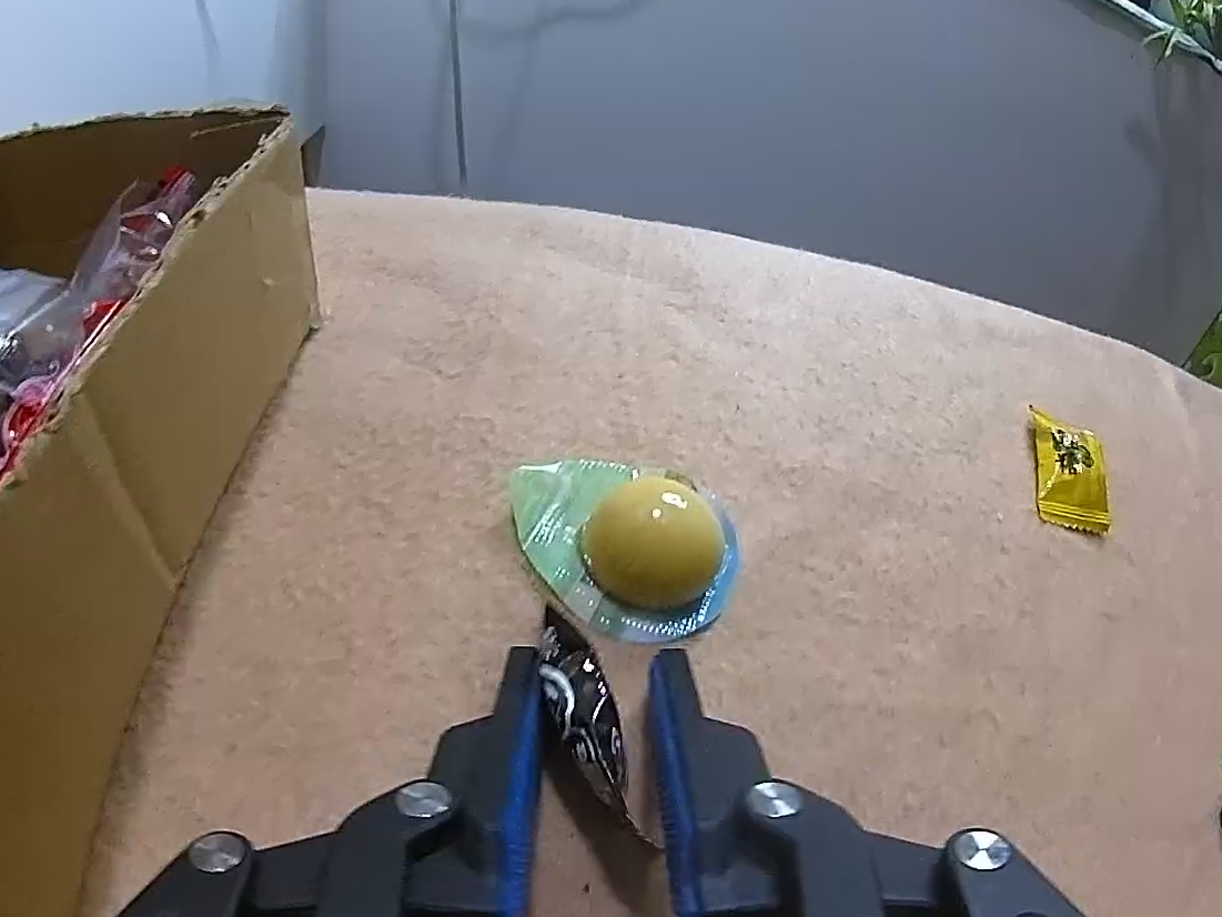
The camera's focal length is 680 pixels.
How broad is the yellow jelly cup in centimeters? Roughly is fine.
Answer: 3 centimeters
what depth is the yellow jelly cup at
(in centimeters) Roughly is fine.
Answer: 13 centimeters
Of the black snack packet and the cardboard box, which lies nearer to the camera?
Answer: the cardboard box
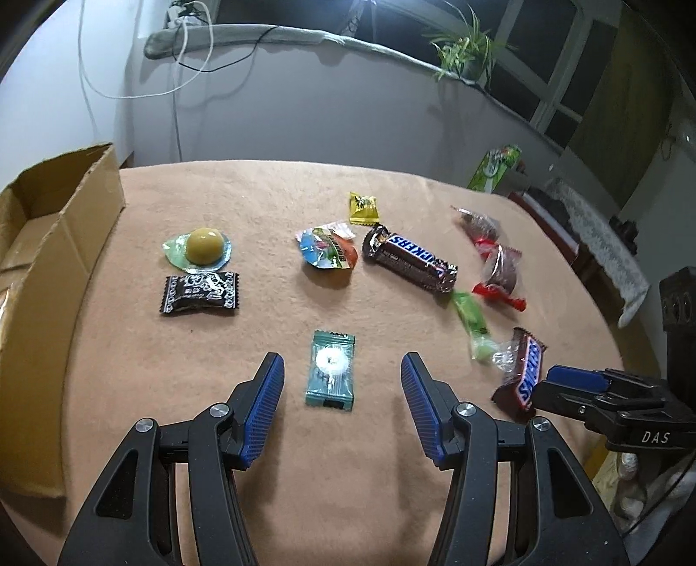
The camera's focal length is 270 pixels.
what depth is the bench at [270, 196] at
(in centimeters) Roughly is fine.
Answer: 23 centimeters
